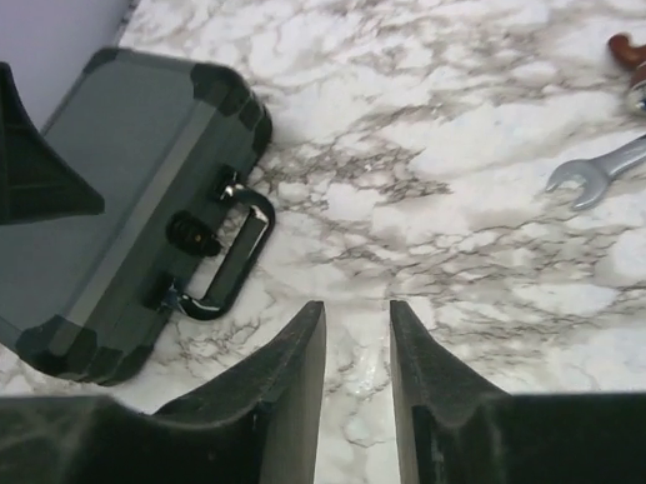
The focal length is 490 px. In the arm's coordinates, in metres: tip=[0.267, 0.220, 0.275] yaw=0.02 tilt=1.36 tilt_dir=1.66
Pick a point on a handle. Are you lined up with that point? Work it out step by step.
Handle: at (250, 240)
Spot straight below the gripper: (480, 424)
Error right in the image ≈ -0.198 m
Error up in the image ≈ 0.177 m
Image right, in the arm's axes = (cos(yaw), sin(yaw)) = (cos(0.02), sin(0.02)) = (1.000, 0.020)
Image up, in the arm's axes = (-sin(yaw), cos(yaw)) = (-0.020, 1.000)
Move = error right × image right + error up × image up = -0.198 × (1.000, 0.020) + 0.177 × (-0.020, 1.000) = (-0.202, 0.173) m
Target = tip + move = (0.267, 0.220) + (-0.202, 0.173) = (0.065, 0.393) m
Length of the move = √((-0.202)² + 0.173²) = 0.266 m
Lined up (within 0.02 m)? 0.266 ≥ 0.02, so no
